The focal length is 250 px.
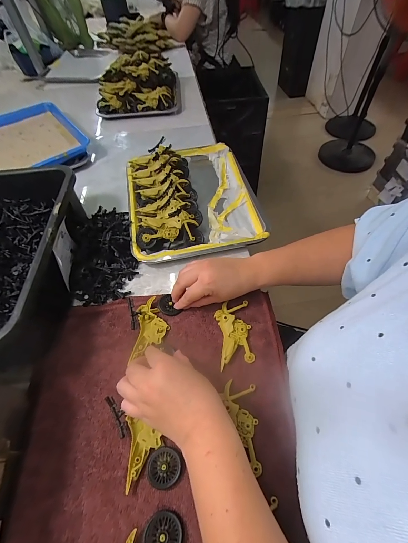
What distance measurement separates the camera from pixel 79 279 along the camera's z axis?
0.44 meters

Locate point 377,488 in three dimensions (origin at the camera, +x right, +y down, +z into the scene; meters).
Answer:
(0.115, 0.144, 0.153)

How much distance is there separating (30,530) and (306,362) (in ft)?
1.08

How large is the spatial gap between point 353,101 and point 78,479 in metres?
2.98

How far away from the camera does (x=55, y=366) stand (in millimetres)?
345

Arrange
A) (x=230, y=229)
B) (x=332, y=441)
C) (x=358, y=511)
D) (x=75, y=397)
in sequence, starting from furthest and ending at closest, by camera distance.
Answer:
(x=230, y=229) → (x=75, y=397) → (x=332, y=441) → (x=358, y=511)

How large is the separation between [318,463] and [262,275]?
0.22 metres

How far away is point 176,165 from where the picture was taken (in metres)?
0.57

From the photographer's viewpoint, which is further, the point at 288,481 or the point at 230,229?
the point at 230,229

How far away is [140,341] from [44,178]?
1.332ft

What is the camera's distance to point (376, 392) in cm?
18.0

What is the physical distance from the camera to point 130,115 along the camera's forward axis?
0.82m

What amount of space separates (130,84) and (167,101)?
0.12 meters

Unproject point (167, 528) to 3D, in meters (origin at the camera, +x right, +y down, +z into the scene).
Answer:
(-0.036, 0.255, 0.236)

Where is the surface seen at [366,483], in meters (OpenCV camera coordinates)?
(0.112, 0.147, 0.160)

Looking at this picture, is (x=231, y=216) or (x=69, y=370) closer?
(x=69, y=370)

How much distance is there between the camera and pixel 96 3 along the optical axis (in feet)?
5.96

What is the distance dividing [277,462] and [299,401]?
0.09 meters

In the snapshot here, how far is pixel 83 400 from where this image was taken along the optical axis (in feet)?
1.05

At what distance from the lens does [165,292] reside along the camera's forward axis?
1.381 feet

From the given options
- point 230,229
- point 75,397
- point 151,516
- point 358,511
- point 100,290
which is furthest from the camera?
point 230,229

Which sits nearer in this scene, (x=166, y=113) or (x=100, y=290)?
(x=100, y=290)

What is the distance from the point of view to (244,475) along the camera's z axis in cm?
20.3
